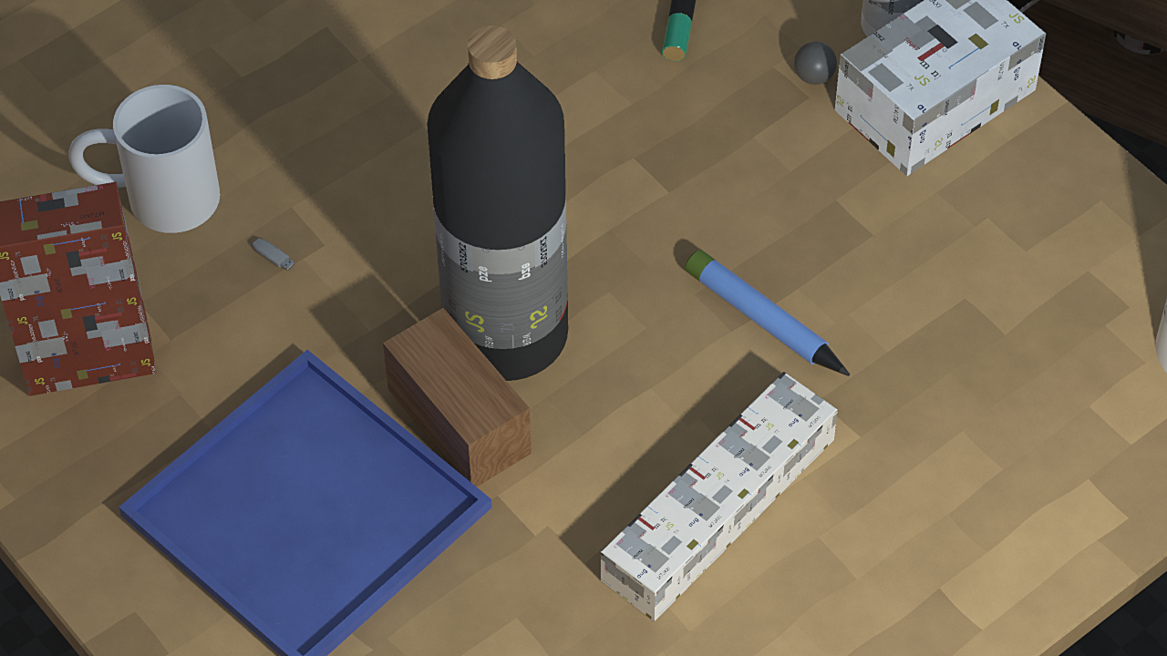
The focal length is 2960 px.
Operator: Judge whether the marker near (x=763, y=311) lies more than 140 cm away from the camera.
Robot: yes
Operator: please estimate depth for the block near (x=458, y=397)
Robot: about 199 cm
Operator: What is the depth value of the ball near (x=815, y=63)?
Robot: about 219 cm
Operator: Estimate the distance from the camera to the bottle near (x=501, y=207).
Robot: about 190 cm
Operator: the spot at pixel (x=563, y=150) further than 450 cm from cam
Robot: no
